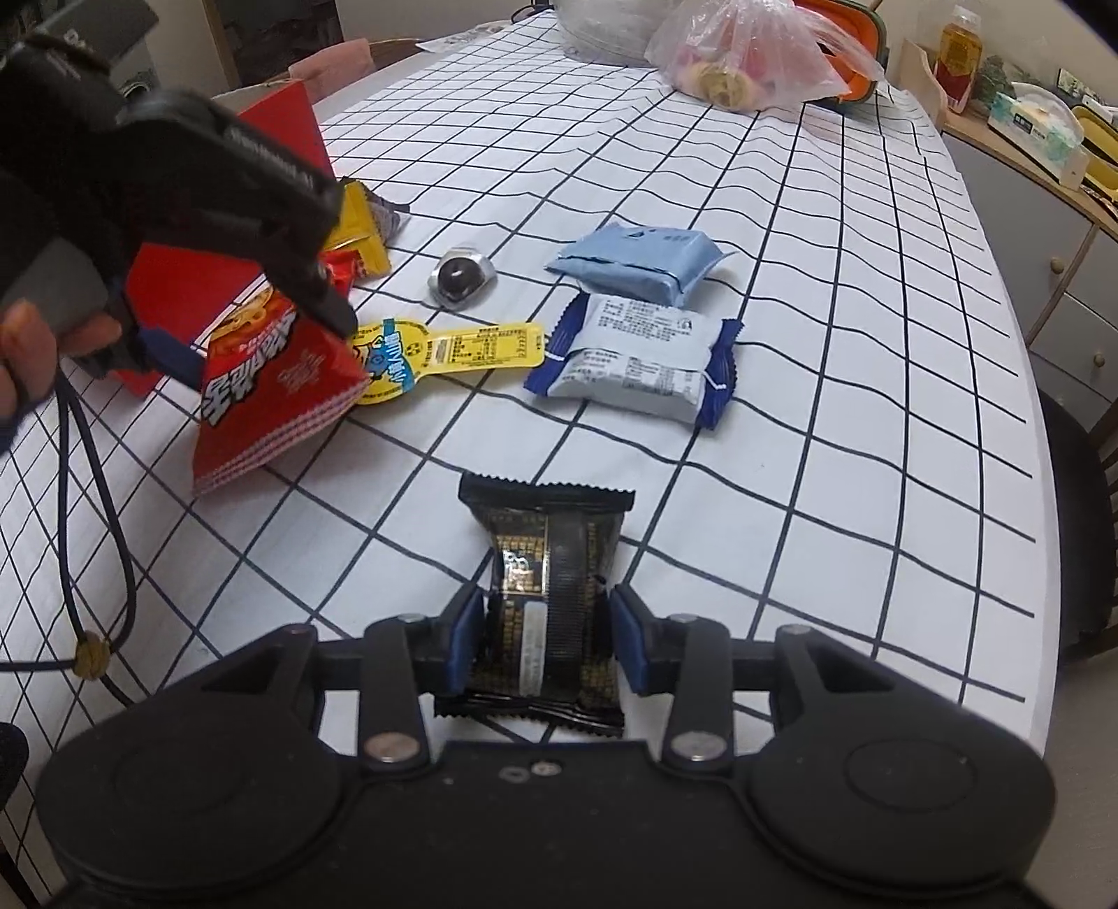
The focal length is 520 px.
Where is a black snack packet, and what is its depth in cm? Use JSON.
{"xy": [545, 661], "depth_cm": 13.1}
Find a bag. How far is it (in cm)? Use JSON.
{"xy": [739, 54], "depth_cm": 35.1}
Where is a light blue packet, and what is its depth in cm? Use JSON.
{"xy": [657, 266], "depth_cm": 22.6}
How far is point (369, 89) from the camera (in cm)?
52.3
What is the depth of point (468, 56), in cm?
55.3
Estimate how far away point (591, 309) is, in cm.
22.4
